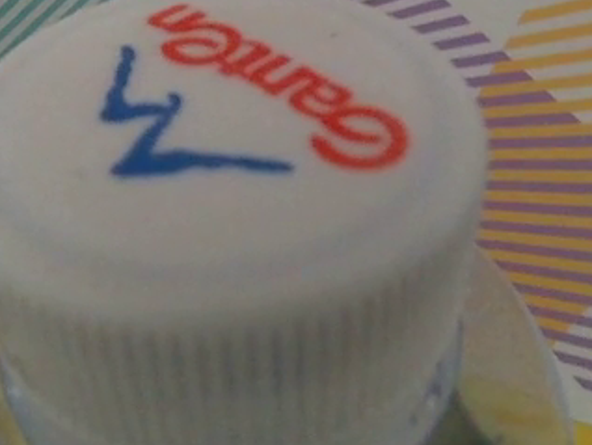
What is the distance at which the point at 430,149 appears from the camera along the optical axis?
0.213 feet

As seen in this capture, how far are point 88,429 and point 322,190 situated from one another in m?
0.03

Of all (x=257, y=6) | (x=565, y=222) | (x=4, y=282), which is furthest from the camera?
(x=565, y=222)

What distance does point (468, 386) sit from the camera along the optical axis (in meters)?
0.08

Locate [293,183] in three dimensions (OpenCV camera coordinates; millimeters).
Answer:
(0, -3, 61)

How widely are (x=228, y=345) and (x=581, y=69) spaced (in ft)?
0.82

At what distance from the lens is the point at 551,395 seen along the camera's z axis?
8.3 centimetres

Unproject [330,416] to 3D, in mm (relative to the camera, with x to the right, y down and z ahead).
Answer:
(3, 16, 64)

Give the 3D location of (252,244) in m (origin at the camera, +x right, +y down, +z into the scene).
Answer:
(-0.003, 0.002, 0.057)

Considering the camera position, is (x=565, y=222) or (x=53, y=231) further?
(x=565, y=222)

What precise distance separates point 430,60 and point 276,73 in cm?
1.6

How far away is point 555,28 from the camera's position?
27.4 centimetres

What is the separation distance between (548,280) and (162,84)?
0.876ft

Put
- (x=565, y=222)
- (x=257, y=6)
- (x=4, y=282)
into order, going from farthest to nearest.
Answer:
(x=565, y=222) → (x=257, y=6) → (x=4, y=282)

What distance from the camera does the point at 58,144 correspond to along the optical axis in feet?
0.21

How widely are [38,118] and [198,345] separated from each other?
27 mm

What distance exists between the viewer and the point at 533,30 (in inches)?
11.07

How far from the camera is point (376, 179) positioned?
6.2 centimetres

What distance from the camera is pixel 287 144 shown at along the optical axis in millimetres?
64

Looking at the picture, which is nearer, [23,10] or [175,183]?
[175,183]

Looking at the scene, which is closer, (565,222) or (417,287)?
(417,287)

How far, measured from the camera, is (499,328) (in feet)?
0.29

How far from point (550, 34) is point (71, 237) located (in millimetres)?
256
